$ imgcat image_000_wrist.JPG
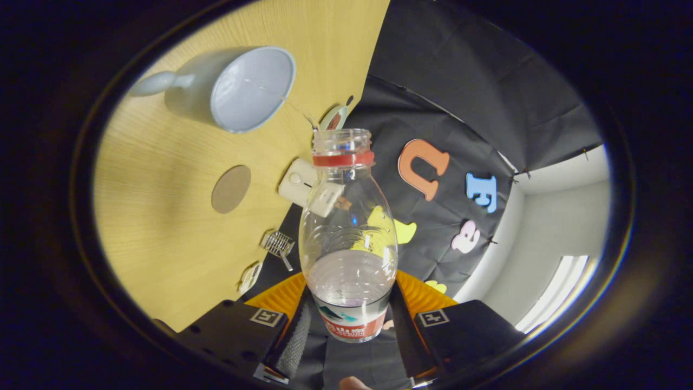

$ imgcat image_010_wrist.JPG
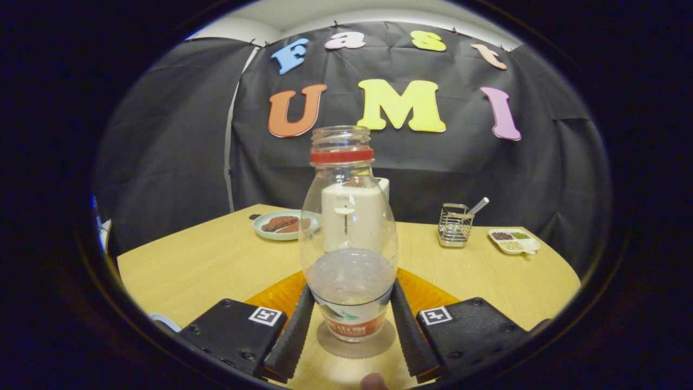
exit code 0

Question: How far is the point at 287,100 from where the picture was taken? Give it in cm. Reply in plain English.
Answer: Its depth is about 72.0 centimeters.

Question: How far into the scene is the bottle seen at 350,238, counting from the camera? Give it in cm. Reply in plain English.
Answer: The bottle seen at 350,238 sits about 9.0 centimeters away.

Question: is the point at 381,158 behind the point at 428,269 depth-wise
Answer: Yes

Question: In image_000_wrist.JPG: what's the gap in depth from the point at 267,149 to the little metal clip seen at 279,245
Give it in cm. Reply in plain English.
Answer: 23.0 centimeters, approximately.

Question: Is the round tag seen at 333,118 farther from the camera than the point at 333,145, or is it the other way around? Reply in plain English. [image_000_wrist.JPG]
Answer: The round tag seen at 333,118 lies farther out.

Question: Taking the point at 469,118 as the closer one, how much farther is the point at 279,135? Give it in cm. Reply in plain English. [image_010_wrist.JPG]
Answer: I'd say 26.8 centimeters.

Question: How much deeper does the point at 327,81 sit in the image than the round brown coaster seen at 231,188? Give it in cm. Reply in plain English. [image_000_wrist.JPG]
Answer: Around 9.5 centimeters, I think.

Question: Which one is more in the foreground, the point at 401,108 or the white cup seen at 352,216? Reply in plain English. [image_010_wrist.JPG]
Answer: The white cup seen at 352,216, by the look of it.

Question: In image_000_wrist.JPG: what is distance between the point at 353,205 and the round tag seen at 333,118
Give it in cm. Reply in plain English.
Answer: The distance is about 56.8 centimeters.

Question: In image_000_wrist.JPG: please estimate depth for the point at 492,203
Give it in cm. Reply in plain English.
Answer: I'd estimate 106.0 centimeters.

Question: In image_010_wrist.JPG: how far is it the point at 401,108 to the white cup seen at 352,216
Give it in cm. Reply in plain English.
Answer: Just about 66.5 centimeters.

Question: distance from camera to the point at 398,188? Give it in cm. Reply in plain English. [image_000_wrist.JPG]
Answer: That's 88.6 centimeters.

